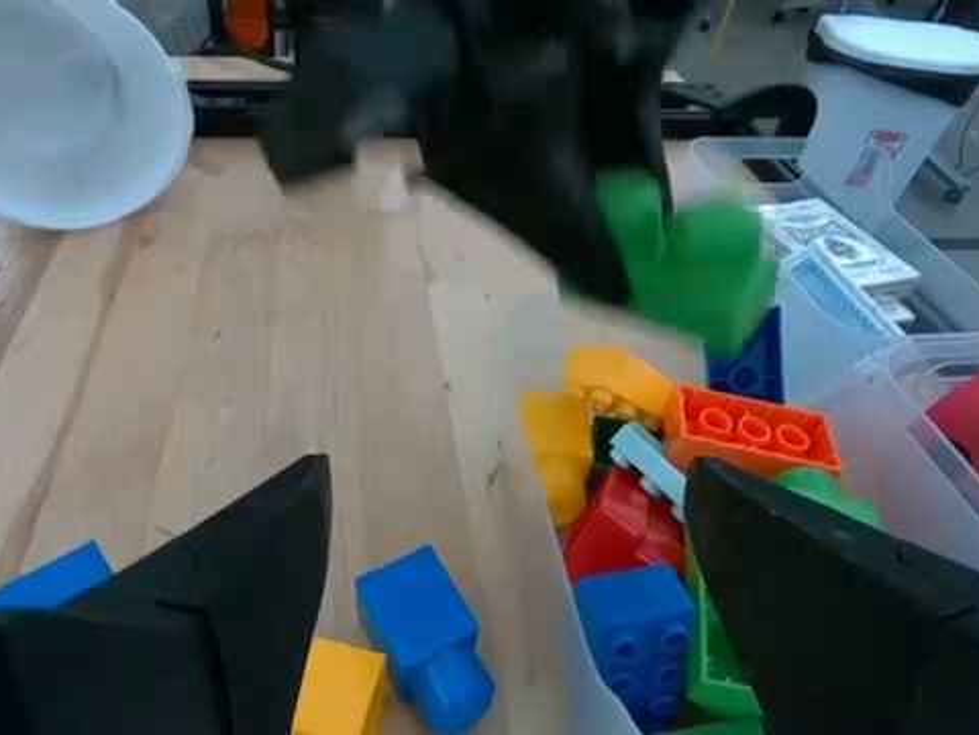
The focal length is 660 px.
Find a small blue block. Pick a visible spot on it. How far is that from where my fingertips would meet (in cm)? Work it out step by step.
Where the fingertips would meet: pixel (518, 482), depth ≈ 10.9 cm
Small blue block: pixel (745, 376), depth ≈ 29.6 cm
Forward = object depth - fingertip depth = 29.6 - 10.9 = 18.7 cm
Right of the fingertips ≈ 12.0 cm
Down from the fingertips ≈ -1.5 cm
Distance = √(forward² + right² + down²) = √(18.7² + 12.0² + (-1.5)²) = 22.3 cm
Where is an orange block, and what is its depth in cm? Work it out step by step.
Pixel: (771, 437)
Edges: (665, 427), (832, 439)
Apparent size = √((832 - 665)² + (439 - 427)²) = 167 px
True size ≈ 6.8 cm
Depth = focal length × true size / apparent size = 660 × 6.8 / 167 = 26.9 cm
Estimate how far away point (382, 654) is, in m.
0.223
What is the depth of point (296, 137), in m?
0.167
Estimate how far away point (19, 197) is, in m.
0.414
